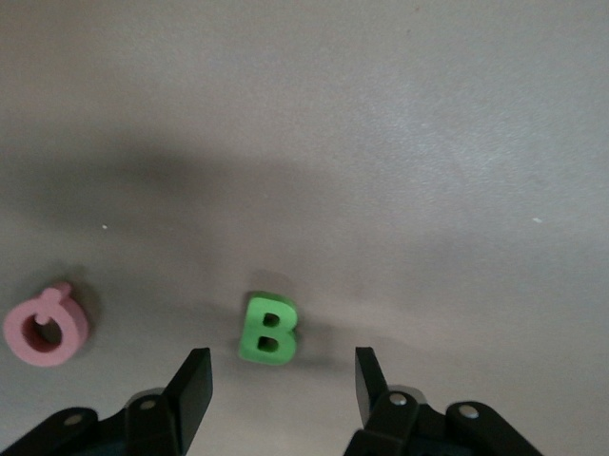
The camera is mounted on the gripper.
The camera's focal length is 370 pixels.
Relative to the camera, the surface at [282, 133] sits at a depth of 15.7 cm.
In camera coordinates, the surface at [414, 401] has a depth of 11.2 cm.
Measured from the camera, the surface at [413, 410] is 10.6 cm away.
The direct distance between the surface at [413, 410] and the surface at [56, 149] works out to 17.2 cm.
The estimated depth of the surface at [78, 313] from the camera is 16.9 cm.
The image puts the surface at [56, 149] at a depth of 15.8 cm.
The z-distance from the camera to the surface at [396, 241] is 16.7 cm.
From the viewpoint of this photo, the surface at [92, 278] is 16.9 cm away.
